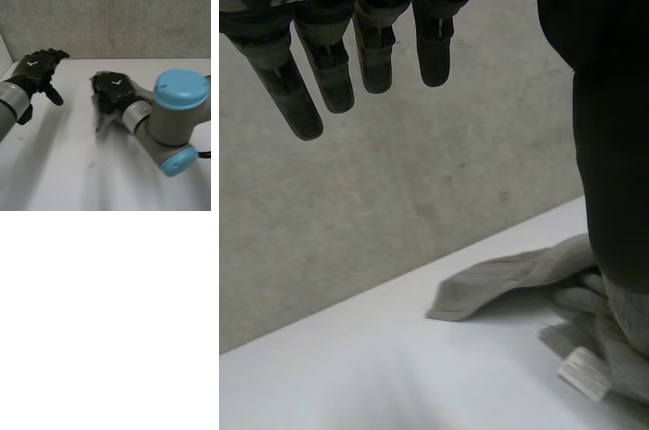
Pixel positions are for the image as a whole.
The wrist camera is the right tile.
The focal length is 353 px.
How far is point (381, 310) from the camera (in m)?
0.580
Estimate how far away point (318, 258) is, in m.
0.642
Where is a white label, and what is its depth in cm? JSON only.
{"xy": [583, 373], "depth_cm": 31.1}
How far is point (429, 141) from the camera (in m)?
0.694
